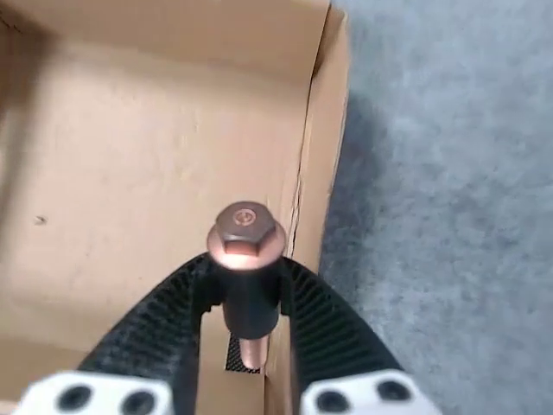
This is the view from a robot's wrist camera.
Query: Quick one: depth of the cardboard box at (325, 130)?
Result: ~0.201 m
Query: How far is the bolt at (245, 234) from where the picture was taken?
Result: ~0.111 m
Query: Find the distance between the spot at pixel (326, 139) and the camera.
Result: ~0.197 m
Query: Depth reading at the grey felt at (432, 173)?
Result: ~0.225 m
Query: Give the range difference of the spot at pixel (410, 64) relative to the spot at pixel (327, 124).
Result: ~0.035 m
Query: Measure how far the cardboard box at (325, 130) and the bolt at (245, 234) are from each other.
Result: ~0.107 m
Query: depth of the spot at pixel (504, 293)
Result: ~0.217 m
